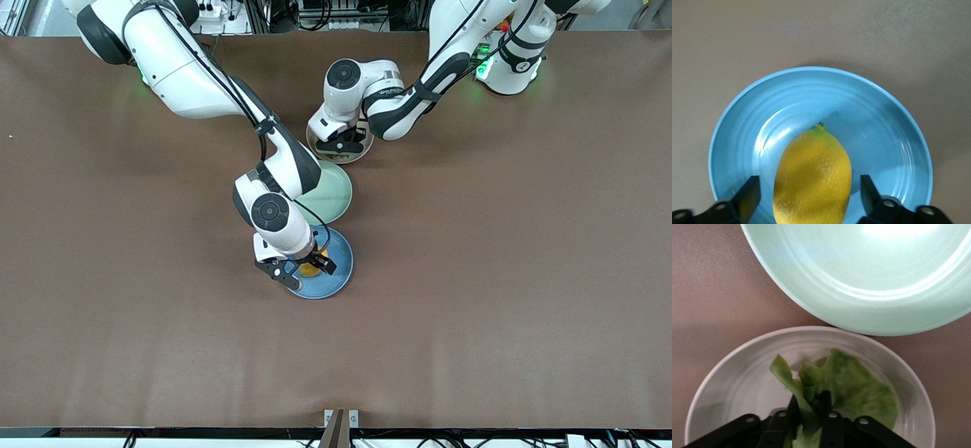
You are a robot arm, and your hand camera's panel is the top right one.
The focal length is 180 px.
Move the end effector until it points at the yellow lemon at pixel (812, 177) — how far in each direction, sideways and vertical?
0.3 cm to the right, 1.9 cm up
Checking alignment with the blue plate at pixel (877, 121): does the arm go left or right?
Right
